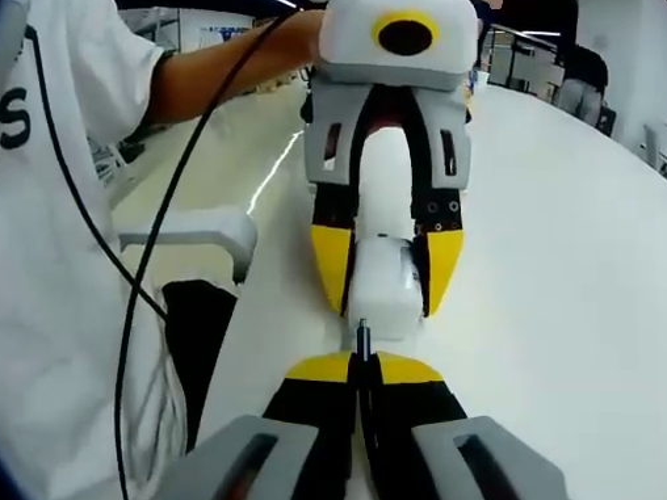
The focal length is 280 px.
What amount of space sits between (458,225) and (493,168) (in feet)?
0.813

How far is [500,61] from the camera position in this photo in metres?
3.839

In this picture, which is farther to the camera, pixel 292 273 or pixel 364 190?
pixel 364 190

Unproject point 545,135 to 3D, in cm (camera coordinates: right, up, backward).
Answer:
(51.8, 27.9, -49.3)

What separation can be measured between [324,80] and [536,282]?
20.2 centimetres

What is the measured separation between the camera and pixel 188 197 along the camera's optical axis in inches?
67.64

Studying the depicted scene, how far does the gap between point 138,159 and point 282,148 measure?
1.809 meters

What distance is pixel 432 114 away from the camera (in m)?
0.133

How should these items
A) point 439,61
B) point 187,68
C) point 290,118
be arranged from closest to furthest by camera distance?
point 439,61
point 187,68
point 290,118

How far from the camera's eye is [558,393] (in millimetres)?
102

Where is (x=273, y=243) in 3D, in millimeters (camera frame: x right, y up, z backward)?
(-46, 5, -210)

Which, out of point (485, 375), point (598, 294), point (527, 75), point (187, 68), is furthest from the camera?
point (527, 75)

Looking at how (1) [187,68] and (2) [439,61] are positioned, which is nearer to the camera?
(2) [439,61]

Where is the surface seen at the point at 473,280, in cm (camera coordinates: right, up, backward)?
(9.6, -2.2, -17.4)

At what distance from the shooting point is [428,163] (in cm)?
13.8

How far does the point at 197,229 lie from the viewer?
1.168 feet

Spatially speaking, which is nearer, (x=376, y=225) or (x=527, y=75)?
(x=376, y=225)

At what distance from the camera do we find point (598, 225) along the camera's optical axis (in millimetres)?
216

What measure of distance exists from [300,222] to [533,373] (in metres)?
0.203

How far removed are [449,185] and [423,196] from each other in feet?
0.051

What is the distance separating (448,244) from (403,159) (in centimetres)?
22.1

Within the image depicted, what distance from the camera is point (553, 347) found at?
0.412 feet

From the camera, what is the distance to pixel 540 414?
97mm
